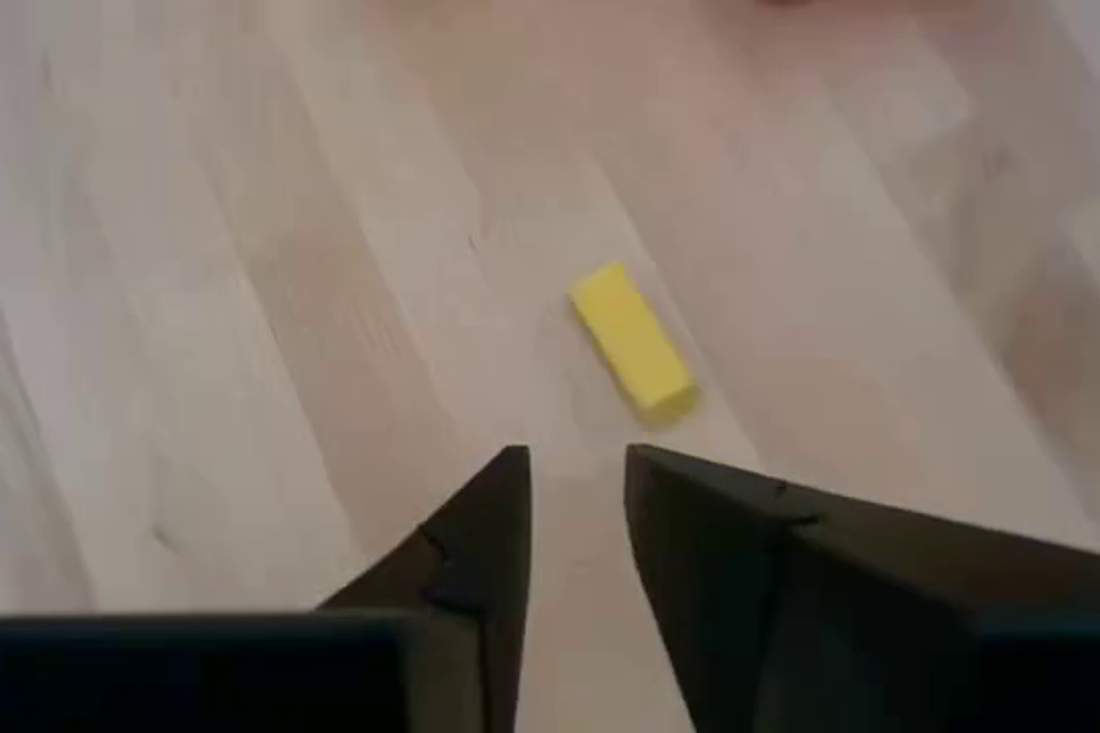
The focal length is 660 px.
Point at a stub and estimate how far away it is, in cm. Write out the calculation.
Location: (632, 341)
Opposite edges: (591, 271), (678, 419)
Apparent span = sqrt((678 - 591)^2 + (419 - 271)^2) = 172 px
Physical span: about 6.1 cm
Distance = focal length * physical span / apparent span = 660 * 6.1 / 172 = 23.4 cm
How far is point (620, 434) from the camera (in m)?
0.233
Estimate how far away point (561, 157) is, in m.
0.255
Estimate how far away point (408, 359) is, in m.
0.242
